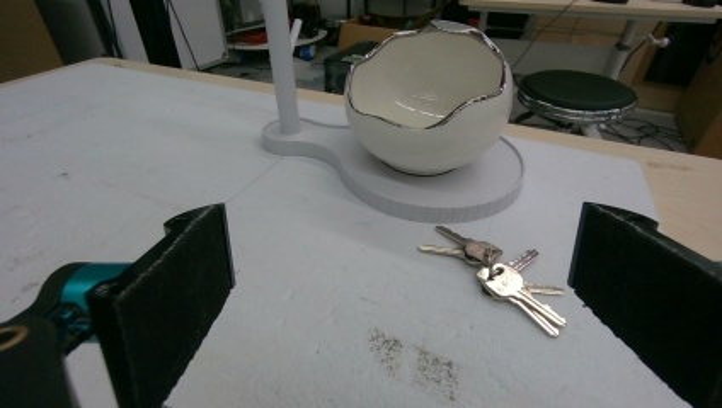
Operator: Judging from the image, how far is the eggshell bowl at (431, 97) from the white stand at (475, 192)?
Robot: Approximately 0.106 metres.
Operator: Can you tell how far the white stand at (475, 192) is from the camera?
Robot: Approximately 0.297 metres.
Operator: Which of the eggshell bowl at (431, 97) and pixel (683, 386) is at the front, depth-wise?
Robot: Pixel (683, 386).
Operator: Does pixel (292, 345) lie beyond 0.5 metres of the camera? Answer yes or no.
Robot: No.
